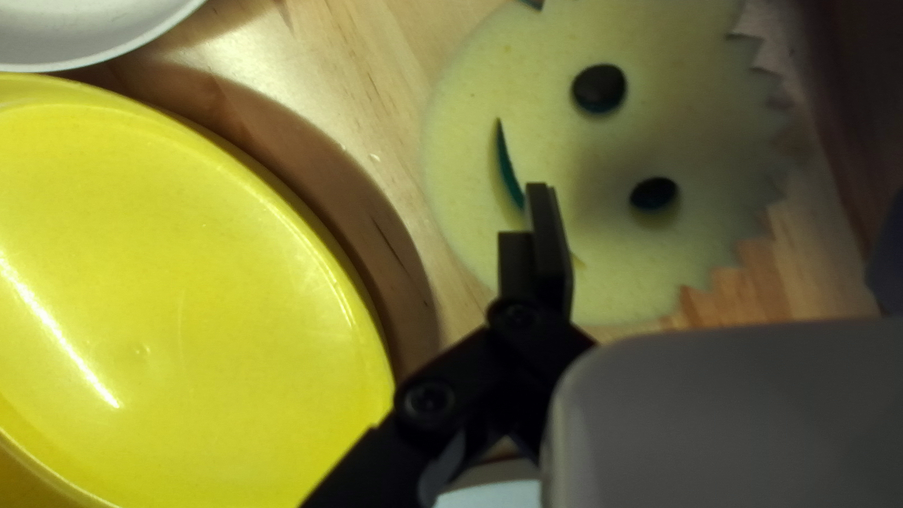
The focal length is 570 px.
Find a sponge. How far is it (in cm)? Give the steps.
Pixel: (606, 134)
Edges: (447, 241), (755, 58)
Size in pixels = √((755 - 447)² + (241 - 58)²) = 358 px
Actual size ≈ 10.9 cm
Distance = focal length × actual size / size in pixels = 570 × 10.9 / 358 = 17.4 cm
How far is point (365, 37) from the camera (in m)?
0.188
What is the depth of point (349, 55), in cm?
19.1
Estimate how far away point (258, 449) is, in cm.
26.4
